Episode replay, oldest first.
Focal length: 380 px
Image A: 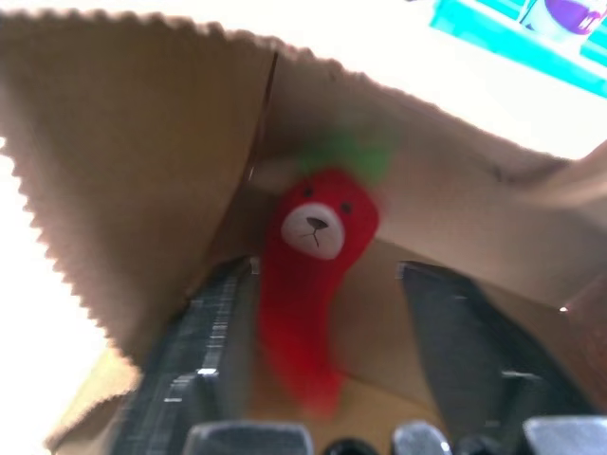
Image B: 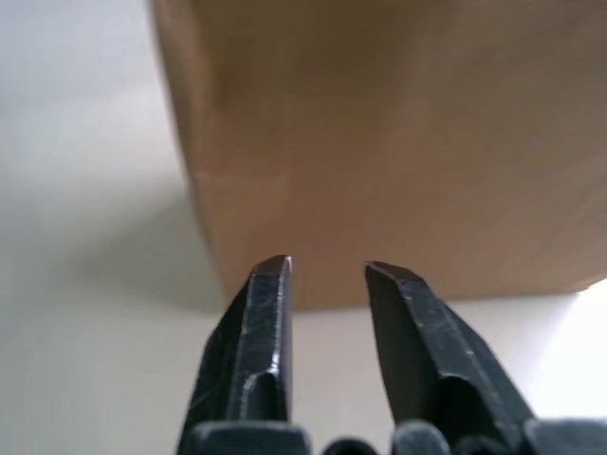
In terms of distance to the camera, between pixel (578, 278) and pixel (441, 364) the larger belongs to pixel (578, 278).
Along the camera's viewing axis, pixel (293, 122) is 0.099 m out.
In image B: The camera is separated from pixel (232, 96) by 0.092 m.
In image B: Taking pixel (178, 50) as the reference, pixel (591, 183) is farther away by 0.042 m.
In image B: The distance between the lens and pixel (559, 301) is 0.194 m.
